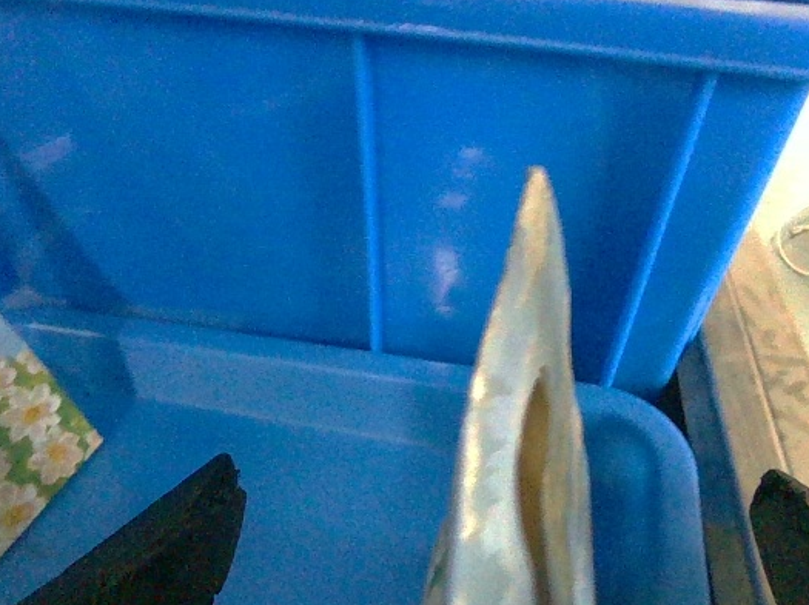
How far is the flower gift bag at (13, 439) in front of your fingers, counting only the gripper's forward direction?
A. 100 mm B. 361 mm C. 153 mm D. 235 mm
A
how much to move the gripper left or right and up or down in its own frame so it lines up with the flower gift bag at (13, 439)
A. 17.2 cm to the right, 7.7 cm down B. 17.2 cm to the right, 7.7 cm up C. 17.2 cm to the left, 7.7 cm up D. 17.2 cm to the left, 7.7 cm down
D
